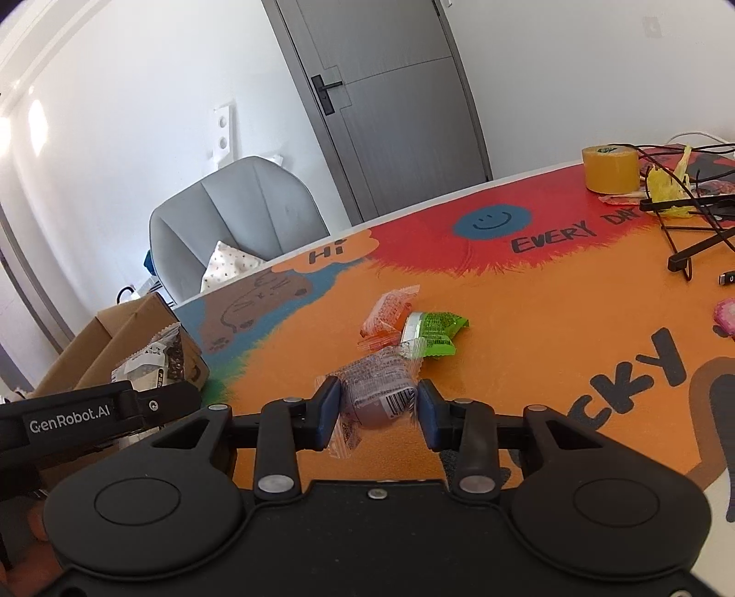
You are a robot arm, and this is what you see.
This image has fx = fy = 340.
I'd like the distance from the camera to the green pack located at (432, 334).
The green pack located at (432, 334) appears at a camera distance of 21.8 cm.
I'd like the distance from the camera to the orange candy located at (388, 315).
The orange candy located at (388, 315) appears at a camera distance of 26.3 cm.
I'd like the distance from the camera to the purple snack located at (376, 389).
The purple snack located at (376, 389) appears at a camera distance of 12.4 cm.
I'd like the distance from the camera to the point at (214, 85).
The point at (214, 85) appears at a camera distance of 142.0 cm.
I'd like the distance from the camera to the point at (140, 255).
The point at (140, 255) appears at a camera distance of 187.9 cm.
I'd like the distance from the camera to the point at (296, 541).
The point at (296, 541) appears at a camera distance of 4.3 cm.
